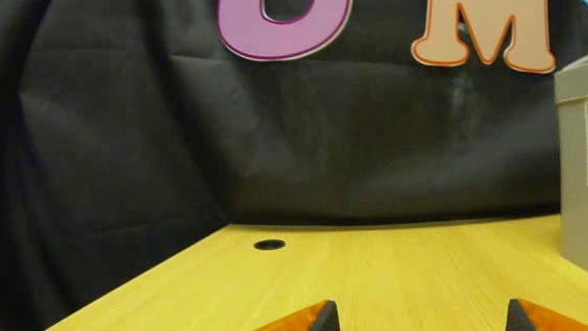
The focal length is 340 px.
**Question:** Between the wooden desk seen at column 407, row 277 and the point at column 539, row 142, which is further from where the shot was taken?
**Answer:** Measured from the camera, the farther of the point at column 539, row 142 and the wooden desk seen at column 407, row 277 is the point at column 539, row 142.

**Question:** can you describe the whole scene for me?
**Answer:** a yellow wood-look table stretches back toward a dark, wrinkled backdrop with big cutout letters on it, one purple and one peach with an orange edge. there's a round black spot near the back of the table and part of a pale boxy object on the right. two orange and black gripper tips poke in from the bottom.

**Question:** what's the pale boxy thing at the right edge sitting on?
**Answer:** it's sitting on the yellow tabletop.

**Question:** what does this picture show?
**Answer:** a mostly empty yellow wooden tabletop in front of a black curtain-like backdrop, with the orange tips of a gripper at the bottom edge.

